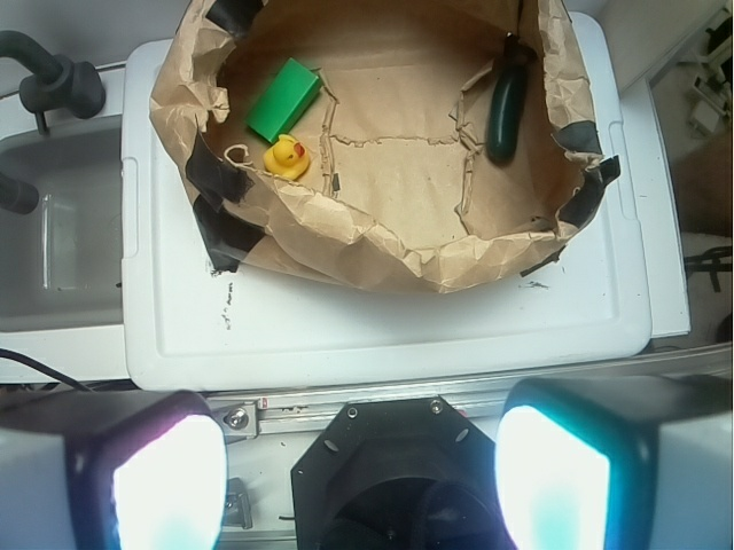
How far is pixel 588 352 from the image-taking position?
274mm

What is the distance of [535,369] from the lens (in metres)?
0.276

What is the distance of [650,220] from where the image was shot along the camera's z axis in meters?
0.283

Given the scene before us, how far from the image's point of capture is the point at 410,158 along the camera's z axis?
0.287 meters

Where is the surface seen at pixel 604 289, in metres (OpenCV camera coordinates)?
(0.195, 0.007, 0.279)

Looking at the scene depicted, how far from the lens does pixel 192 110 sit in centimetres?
19.0

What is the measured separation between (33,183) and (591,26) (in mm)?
509

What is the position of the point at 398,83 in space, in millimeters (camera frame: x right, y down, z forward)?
(39, -155, 293)

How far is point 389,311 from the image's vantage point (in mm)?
278

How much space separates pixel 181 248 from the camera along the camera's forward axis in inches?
11.21

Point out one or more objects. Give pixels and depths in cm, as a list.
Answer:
- duck (286,156): 26.7 cm
- white lid (379,327): 27.7 cm

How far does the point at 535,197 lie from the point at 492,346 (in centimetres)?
11.5

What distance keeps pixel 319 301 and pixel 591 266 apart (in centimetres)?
20.8

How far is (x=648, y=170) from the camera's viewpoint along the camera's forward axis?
0.286 metres

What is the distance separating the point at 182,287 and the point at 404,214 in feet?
0.574
